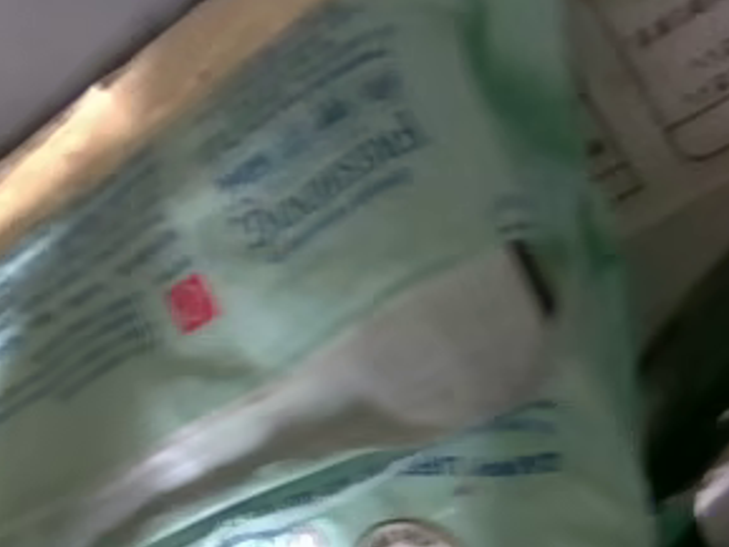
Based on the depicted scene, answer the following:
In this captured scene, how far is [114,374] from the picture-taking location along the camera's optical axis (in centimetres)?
10.4

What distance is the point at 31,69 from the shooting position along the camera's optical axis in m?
0.124

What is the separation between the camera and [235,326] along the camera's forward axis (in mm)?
99

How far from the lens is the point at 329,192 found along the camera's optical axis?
0.095 meters

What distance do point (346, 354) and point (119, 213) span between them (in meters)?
0.035

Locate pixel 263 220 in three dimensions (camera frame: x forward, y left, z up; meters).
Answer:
(0.097, 0.012, 0.006)

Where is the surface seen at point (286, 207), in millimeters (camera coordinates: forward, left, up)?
(96, 9, 8)

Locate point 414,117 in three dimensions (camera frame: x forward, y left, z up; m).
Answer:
(0.092, -0.005, 0.017)

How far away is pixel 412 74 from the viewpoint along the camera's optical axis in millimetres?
92

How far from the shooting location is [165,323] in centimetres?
10.2

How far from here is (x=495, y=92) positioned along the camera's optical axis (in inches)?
3.63

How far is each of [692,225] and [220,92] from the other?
5.7cm

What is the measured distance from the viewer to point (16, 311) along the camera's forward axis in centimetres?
11.0

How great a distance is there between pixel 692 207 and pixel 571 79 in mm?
20

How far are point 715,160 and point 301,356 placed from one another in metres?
0.050

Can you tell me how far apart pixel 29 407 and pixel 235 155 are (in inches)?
1.83

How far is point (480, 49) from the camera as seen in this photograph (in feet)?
0.303
